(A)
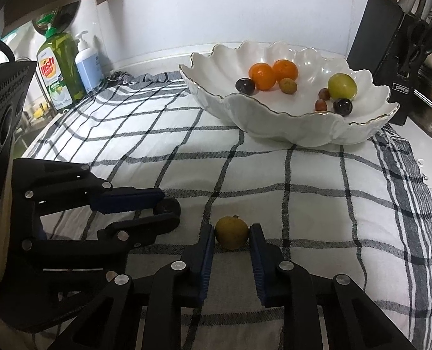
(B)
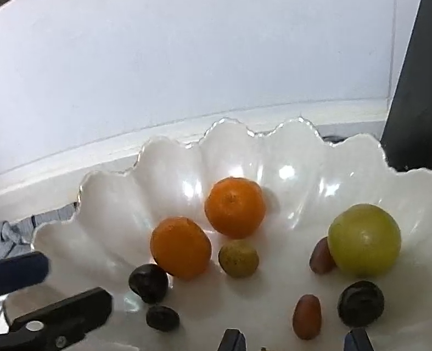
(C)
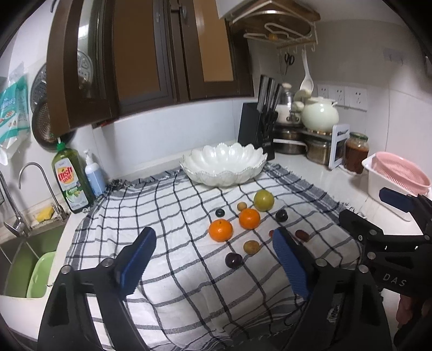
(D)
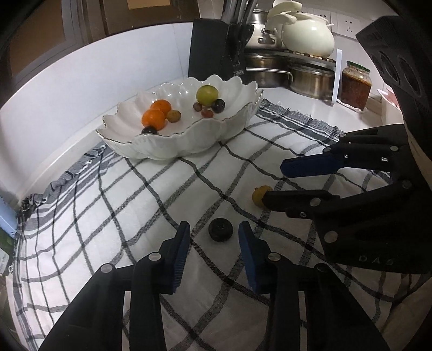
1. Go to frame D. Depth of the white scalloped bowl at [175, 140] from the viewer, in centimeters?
Around 16.8 cm.
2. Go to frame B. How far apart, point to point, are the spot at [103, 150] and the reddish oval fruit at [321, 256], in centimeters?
Around 25.6 cm.
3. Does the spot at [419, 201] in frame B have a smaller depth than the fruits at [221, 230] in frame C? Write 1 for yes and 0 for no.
1
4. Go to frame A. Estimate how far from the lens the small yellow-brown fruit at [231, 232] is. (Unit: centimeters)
Around 11.6 cm.
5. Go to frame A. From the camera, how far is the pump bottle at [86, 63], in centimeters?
Around 32.4 cm.
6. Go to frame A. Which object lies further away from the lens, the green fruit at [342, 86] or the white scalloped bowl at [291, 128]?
The green fruit.
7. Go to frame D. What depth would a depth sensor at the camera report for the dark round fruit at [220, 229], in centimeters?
Around 14.2 cm.
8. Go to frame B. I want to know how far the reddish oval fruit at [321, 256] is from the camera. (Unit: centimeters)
Around 21.6 cm.
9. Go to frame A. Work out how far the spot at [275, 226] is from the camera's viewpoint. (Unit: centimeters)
Around 13.5 cm.
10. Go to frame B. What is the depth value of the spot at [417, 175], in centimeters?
Around 19.6 cm.
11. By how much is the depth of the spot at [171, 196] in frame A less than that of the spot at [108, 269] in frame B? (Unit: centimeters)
8.1 cm.
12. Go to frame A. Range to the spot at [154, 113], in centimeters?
Around 27.0 cm.
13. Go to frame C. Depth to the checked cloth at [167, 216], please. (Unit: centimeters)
Around 39.5 cm.
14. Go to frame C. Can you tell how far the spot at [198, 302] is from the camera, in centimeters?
Around 19.8 cm.
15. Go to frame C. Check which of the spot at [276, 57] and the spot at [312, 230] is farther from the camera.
The spot at [276, 57].
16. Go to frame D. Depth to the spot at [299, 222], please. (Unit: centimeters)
Around 14.4 cm.
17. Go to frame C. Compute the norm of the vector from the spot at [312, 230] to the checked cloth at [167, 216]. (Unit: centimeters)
Around 33.5 cm.
